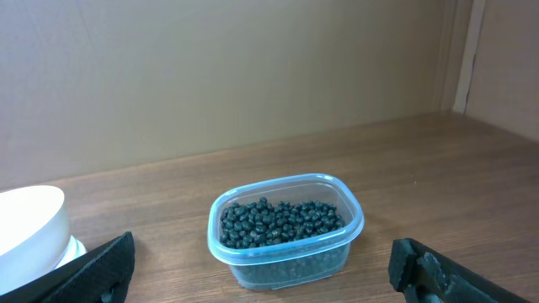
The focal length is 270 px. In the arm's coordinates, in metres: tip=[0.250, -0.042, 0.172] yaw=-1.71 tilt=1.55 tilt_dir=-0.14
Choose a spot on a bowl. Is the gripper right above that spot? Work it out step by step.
Bowl: pixel (287, 264)
Where the gripper would land: below the picture
Offset right in the picture ≈ 0.001 m
Offset up in the picture ≈ 0.117 m
Picture right, in the arm's axes = (cos(yaw), sin(yaw)) = (cos(-1.71), sin(-1.71)) = (-0.139, -0.990)
Picture up, in the arm's axes = (-sin(yaw), cos(yaw)) = (0.990, -0.139)
Move = offset right × picture right + offset up × picture up = 0.001 × (-0.139, -0.990) + 0.117 × (0.990, -0.139) = (0.116, -0.017) m
Goal = tip + move = (0.250, -0.042) + (0.116, -0.017) = (0.366, -0.059) m
Length of the move = √(0.116² + (-0.017)²) = 0.117 m
Lined up (within 0.02 m)? 0.117 ≥ 0.02, so no
